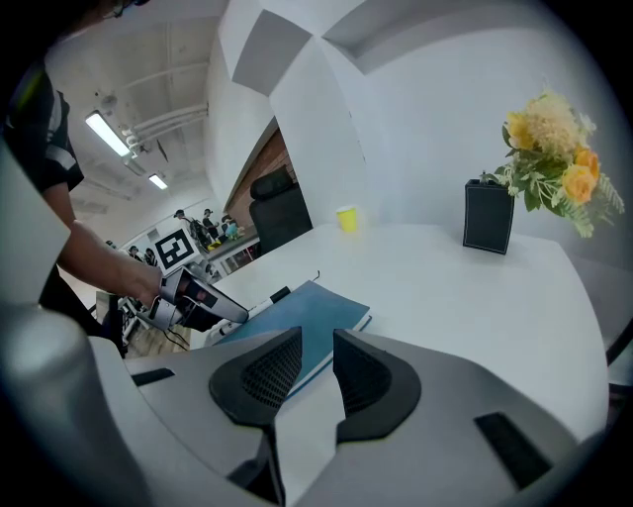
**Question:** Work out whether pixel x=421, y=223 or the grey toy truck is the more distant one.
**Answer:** No grey toy truck in view, so I can't say.

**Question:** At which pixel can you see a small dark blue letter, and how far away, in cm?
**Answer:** I can't answer that: there isn't a small dark blue letter in the photo.

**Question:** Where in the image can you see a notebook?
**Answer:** x=297, y=318

